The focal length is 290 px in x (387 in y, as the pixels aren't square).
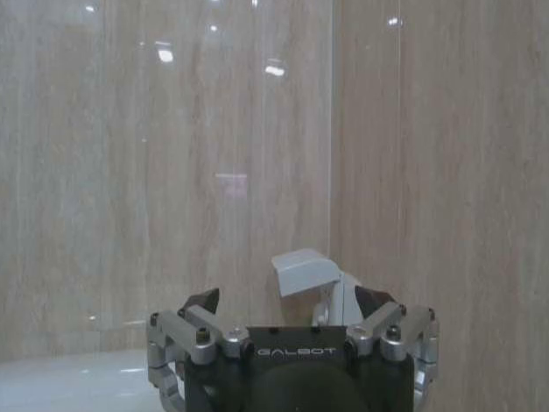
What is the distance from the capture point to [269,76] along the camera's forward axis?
54.6 cm

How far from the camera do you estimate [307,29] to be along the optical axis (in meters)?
0.569

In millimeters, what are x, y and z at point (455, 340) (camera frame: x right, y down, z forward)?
(172, 96, 265)

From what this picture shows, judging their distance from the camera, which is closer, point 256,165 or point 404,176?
point 404,176

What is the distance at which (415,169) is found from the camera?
1.065 ft

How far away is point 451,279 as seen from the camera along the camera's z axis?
0.888 ft

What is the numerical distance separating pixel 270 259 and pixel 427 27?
1.146 feet

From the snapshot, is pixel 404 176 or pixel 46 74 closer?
pixel 404 176

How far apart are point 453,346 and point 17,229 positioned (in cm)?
64.7

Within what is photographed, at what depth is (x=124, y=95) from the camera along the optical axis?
492 mm

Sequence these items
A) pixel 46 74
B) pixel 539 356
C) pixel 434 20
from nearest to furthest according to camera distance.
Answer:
pixel 539 356 → pixel 434 20 → pixel 46 74

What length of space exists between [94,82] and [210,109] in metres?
0.194

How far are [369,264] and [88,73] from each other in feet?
1.691

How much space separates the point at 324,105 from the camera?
22.13 inches

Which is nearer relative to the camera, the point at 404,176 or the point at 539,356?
the point at 539,356

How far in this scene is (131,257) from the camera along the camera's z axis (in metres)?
0.482

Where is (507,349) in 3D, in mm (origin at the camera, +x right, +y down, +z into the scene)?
(181, 84, 216)

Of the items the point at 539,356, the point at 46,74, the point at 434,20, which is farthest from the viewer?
the point at 46,74

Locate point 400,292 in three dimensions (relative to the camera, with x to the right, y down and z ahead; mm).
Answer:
(156, 80, 348)

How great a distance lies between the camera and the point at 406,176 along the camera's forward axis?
340mm

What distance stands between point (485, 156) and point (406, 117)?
0.113 meters

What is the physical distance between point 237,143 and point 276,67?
0.136 metres

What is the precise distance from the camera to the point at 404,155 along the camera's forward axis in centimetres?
34.5
